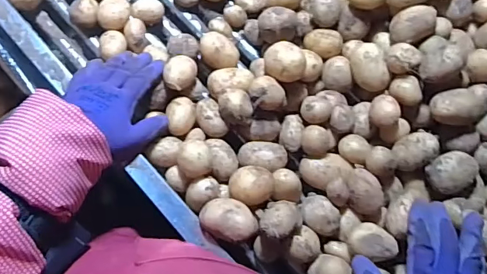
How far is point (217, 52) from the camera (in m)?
0.551
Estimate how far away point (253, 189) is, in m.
0.482
